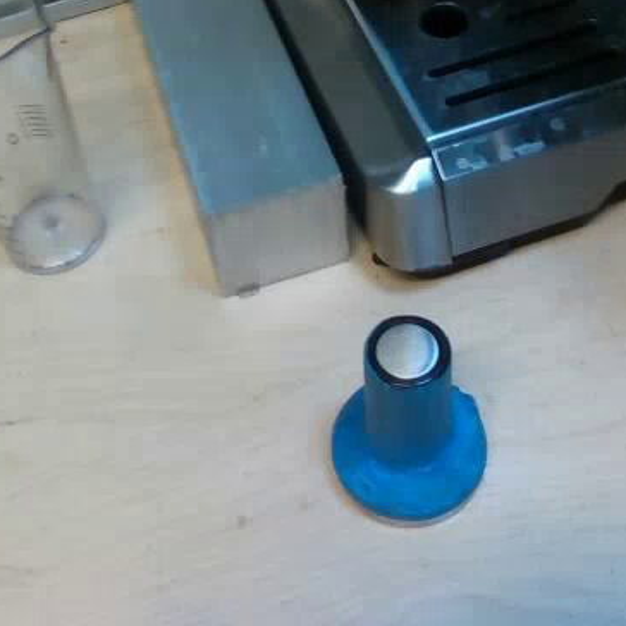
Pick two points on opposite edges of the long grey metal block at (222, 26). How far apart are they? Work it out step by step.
True size: about 4.9 cm
Opposite edges: (149, 49), (267, 13)
Size in pixels = sqrt((267 - 149)^2 + (49 - 13)^2) = 123 px
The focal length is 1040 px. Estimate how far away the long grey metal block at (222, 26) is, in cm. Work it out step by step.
Depth = focal length * true size / size in pixels = 1040 * 4.9 / 123 = 41.4 cm
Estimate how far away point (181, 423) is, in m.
0.365
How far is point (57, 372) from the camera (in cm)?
38.4
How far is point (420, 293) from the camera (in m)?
0.387
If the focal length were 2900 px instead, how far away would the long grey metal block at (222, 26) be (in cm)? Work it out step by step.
Depth = focal length * true size / size in pixels = 2900 * 4.9 / 123 = 115.5 cm
